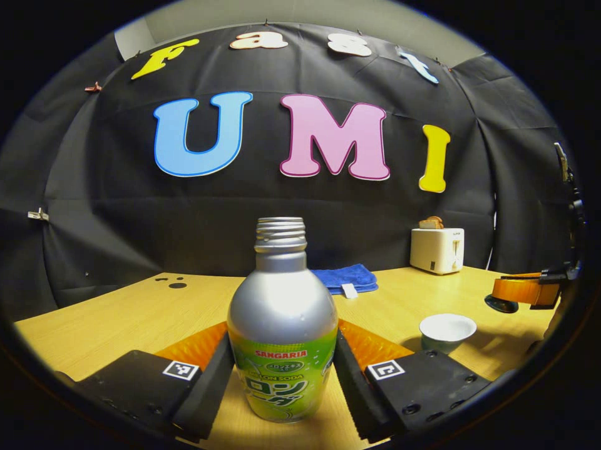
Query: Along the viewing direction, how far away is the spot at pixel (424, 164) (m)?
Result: 0.588 meters
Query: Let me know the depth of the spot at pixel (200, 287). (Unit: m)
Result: 0.469 meters
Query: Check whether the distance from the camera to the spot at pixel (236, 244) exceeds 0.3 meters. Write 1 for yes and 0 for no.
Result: 1
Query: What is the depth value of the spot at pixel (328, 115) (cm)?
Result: 50.8 centimeters
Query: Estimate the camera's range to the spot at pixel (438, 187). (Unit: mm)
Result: 611 millimeters
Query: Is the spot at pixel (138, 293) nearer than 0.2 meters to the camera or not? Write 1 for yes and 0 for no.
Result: 0
